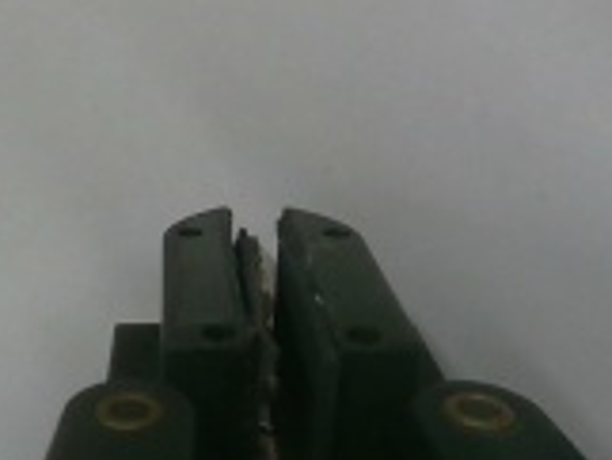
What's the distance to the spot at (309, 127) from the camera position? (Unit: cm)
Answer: 13.3 centimeters.
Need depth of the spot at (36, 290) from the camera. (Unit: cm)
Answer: 11.6 centimeters.
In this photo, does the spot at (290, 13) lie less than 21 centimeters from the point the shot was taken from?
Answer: Yep.
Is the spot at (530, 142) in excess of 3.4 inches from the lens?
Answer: Yep.
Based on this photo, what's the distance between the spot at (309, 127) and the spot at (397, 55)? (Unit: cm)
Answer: 2.0 centimeters.
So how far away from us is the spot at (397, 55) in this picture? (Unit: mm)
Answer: 140 millimeters.
